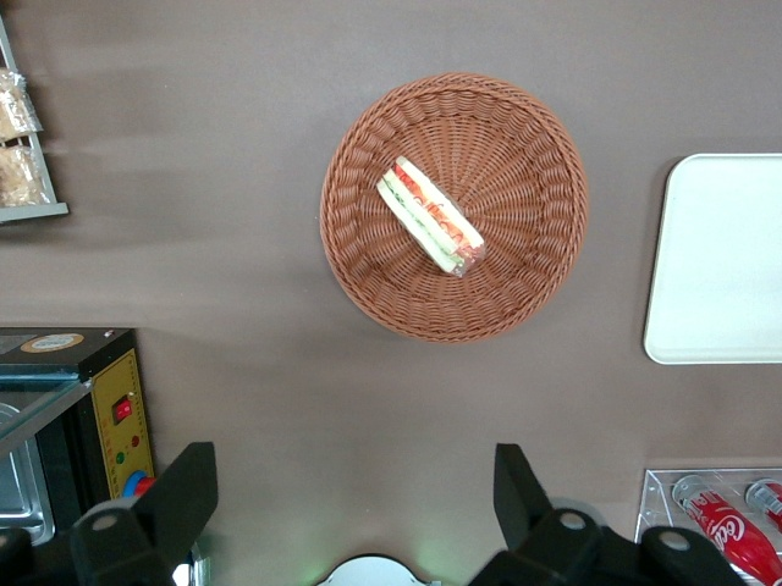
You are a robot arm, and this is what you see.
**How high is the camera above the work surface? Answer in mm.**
The camera is at 580 mm.

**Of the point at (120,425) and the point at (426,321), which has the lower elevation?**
The point at (426,321) is lower.

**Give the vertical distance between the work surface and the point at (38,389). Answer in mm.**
Its height is 128 mm.

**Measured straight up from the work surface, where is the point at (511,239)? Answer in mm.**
Its height is 15 mm.

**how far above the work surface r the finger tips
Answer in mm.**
The tips are 437 mm up.

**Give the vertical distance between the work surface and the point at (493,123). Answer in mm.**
It's 17 mm up.

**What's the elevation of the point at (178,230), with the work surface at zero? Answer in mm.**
Its height is 0 mm.

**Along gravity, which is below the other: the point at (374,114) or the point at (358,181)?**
It's the point at (358,181).

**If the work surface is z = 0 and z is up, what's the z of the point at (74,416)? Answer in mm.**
Its height is 131 mm.

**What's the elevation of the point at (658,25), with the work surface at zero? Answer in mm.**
It's 0 mm up.

